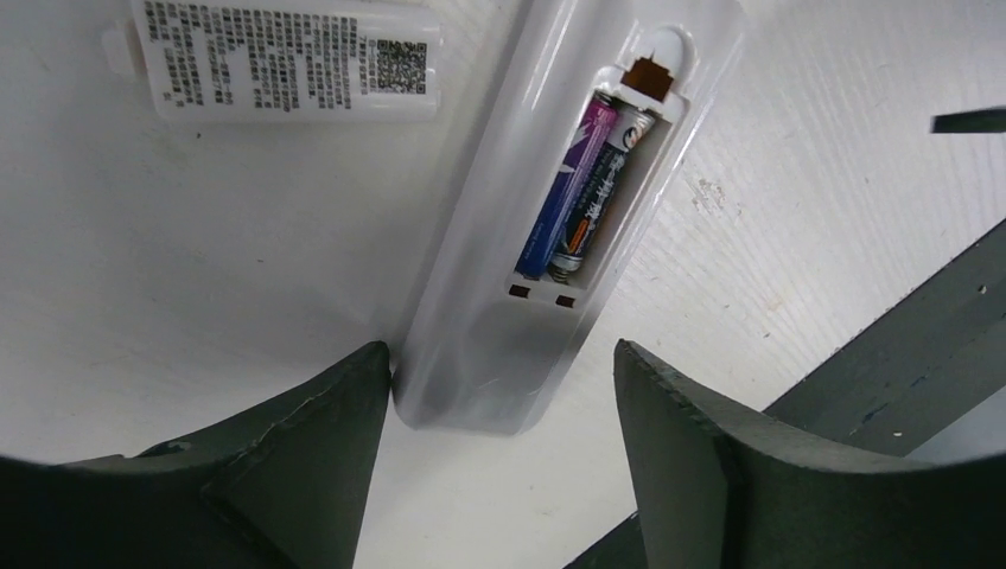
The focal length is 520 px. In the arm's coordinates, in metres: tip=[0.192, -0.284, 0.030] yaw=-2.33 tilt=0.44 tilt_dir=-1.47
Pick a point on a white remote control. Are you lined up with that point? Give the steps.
White remote control: pixel (523, 321)
Going straight down, the gripper lands at: (504, 353)
Offset right in the image ≈ 0.003 m
Offset up in the image ≈ 0.018 m
Image right, in the arm's axes = (cos(yaw), sin(yaw)) = (cos(-2.33), sin(-2.33)) = (-0.688, -0.725)
Image up, in the arm's axes = (-sin(yaw), cos(yaw)) = (0.725, -0.688)
Move = offset right · image right + offset up · image up = 0.003 · (-0.688, -0.725) + 0.018 · (0.725, -0.688) = (0.011, -0.015) m
New position = tip + move = (0.192, -0.284) + (0.011, -0.015) = (0.203, -0.299) m
Distance to move = √(0.011² + (-0.015)²) = 0.019 m
Lined up (within 0.02 m)? 0.019 < 0.02, so yes
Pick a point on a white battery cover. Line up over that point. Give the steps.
White battery cover: pixel (285, 61)
Going straight down, the gripper lands at: (504, 353)
Offset right in the image ≈ -0.043 m
Offset up in the image ≈ 0.079 m
Image right, in the arm's axes = (cos(yaw), sin(yaw)) = (cos(-2.33), sin(-2.33)) = (-0.688, -0.725)
Image up, in the arm's axes = (-sin(yaw), cos(yaw)) = (0.725, -0.688)
Move = offset right · image right + offset up · image up = -0.043 · (-0.688, -0.725) + 0.079 · (0.725, -0.688) = (0.087, -0.023) m
New position = tip + move = (0.192, -0.284) + (0.087, -0.023) = (0.279, -0.307) m
Distance to move = √(0.087² + (-0.023)²) = 0.090 m
Lined up already (within 0.02 m)? 0.090 ≥ 0.02, so no
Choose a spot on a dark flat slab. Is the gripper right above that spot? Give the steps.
Dark flat slab: pixel (914, 344)
Going straight down, the gripper lands at: (504, 353)
Offset right in the image ≈ 0.195 m
Offset up in the image ≈ -0.048 m
Image right, in the arm's axes = (cos(yaw), sin(yaw)) = (cos(-2.33), sin(-2.33)) = (-0.688, -0.725)
Image up, in the arm's axes = (-sin(yaw), cos(yaw)) = (0.725, -0.688)
Move = offset right · image right + offset up · image up = 0.195 · (-0.688, -0.725) + (-0.048) · (0.725, -0.688) = (-0.169, -0.108) m
New position = tip + move = (0.192, -0.284) + (-0.169, -0.108) = (0.023, -0.392) m
Distance to move = √((-0.169)² + (-0.108)²) = 0.201 m
Lined up (within 0.02 m)? 0.201 ≥ 0.02, so no
